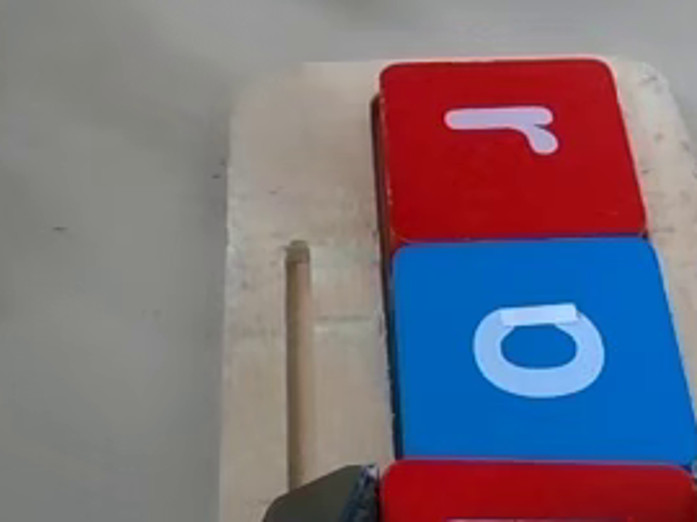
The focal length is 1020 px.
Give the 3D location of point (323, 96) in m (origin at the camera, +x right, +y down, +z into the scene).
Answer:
(-0.003, -0.022, 0.142)

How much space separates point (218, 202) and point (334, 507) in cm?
6.1

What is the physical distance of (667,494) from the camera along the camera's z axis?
8.8 cm

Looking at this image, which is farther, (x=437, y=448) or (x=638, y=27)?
(x=638, y=27)

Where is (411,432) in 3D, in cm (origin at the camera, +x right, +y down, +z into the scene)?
(0.7, 1.8, 10.4)

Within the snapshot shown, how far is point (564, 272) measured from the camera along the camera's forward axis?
11.5 centimetres

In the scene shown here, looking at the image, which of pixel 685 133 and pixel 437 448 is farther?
pixel 685 133

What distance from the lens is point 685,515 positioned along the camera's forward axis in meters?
0.087

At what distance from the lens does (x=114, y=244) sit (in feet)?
0.435

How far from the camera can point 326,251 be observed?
0.410 feet

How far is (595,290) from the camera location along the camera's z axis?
0.371 feet

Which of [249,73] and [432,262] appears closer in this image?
[432,262]

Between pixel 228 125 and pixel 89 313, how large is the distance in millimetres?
35

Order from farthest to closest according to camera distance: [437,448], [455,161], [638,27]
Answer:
[638,27]
[455,161]
[437,448]

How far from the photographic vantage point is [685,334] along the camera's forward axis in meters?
0.116

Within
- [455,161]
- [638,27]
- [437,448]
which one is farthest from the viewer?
[638,27]

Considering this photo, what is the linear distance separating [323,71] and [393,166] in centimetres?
2.6

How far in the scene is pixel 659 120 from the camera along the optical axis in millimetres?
138

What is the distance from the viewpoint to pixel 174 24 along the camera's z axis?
159 mm

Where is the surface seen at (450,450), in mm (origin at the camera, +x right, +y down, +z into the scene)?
(11, 19, 102)

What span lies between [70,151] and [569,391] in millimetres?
77
